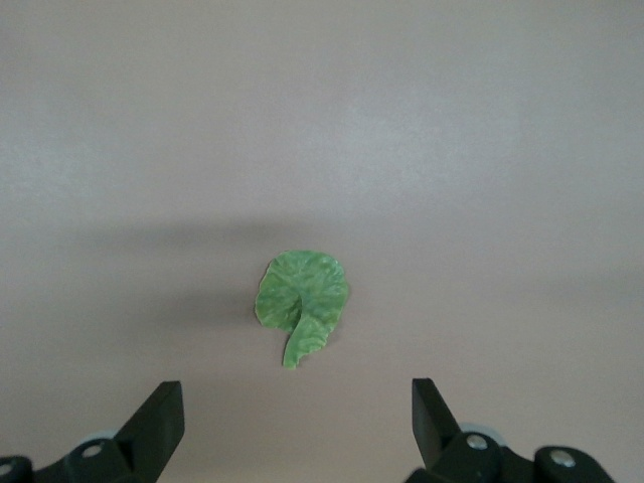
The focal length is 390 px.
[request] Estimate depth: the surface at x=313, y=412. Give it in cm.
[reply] Depth: 49.3 centimeters.
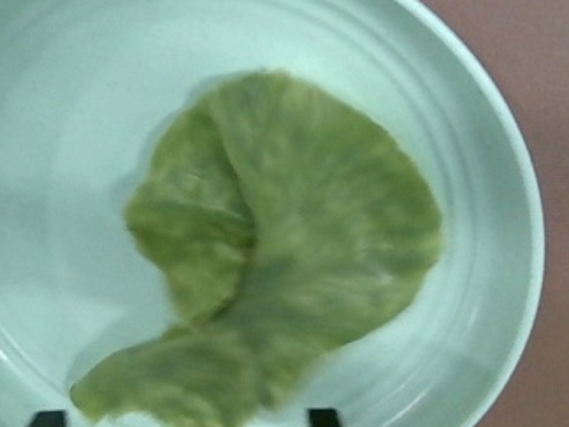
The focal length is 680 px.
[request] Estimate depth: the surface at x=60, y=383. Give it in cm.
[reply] Depth: 24.8 centimeters.
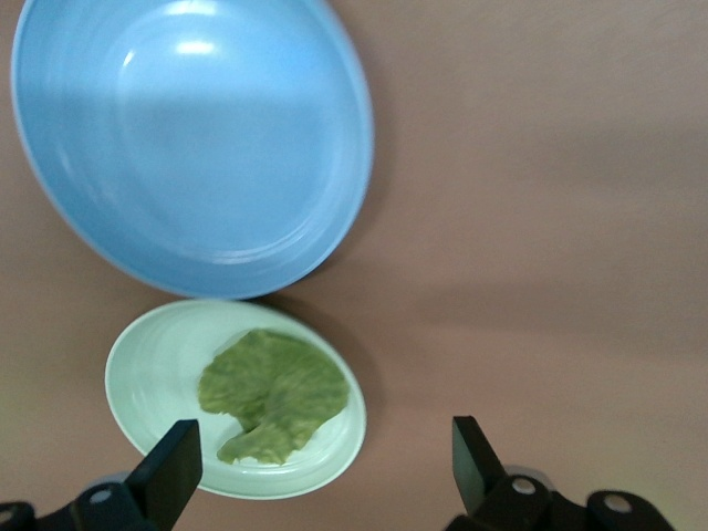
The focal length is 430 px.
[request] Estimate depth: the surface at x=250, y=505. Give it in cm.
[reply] Depth: 40.6 centimeters.
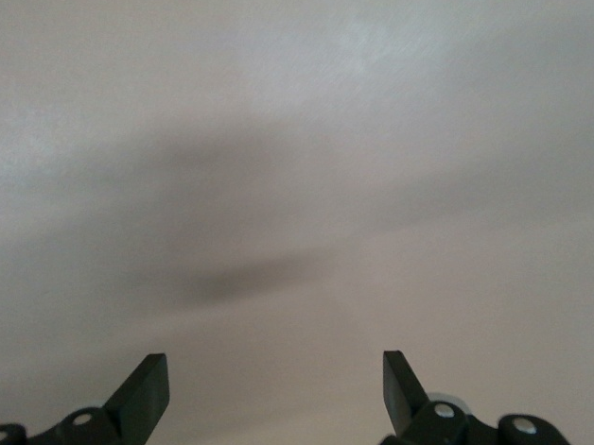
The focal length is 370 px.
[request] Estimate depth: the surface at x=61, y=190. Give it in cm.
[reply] Depth: 28.1 centimeters.
